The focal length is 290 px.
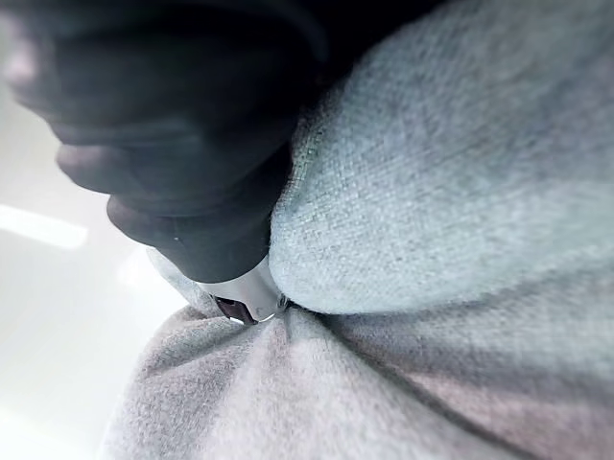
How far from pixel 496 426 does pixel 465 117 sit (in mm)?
58

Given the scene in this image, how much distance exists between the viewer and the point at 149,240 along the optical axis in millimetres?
68

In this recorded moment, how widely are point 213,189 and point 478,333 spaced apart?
6.5 centimetres

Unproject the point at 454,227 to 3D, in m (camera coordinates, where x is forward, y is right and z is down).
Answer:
(0.054, 0.029, -0.003)

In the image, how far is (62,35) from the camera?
0.120ft

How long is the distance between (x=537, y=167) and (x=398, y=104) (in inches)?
0.95

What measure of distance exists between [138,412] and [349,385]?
61 millimetres

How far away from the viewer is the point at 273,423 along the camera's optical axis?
0.241 ft

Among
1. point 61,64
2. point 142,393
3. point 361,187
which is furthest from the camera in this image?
point 142,393

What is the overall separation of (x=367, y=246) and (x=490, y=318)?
0.029m

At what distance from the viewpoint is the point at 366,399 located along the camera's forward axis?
2.63 inches

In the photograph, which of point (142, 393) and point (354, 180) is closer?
point (354, 180)

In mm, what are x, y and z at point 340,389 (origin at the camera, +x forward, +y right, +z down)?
(71, 10, 36)

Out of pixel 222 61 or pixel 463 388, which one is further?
pixel 463 388

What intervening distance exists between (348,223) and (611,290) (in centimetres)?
4.6

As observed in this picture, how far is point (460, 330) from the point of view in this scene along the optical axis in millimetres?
66

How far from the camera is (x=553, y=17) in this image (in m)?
0.038

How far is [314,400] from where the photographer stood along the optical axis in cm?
7.3

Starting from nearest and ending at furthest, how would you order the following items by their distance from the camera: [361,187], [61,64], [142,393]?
[61,64]
[361,187]
[142,393]

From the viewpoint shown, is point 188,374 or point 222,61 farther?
point 188,374

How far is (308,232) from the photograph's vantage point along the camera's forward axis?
6.9cm

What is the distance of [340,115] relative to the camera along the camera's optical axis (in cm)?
5.8

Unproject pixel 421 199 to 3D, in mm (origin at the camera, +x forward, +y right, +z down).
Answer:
(55, 23, -8)
